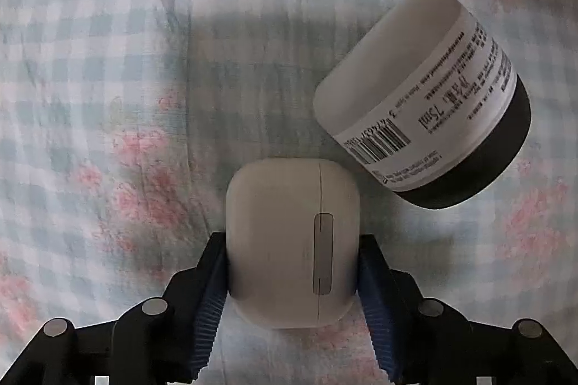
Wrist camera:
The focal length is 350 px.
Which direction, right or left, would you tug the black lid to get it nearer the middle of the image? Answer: Left.
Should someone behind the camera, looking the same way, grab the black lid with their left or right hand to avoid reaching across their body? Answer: Right.
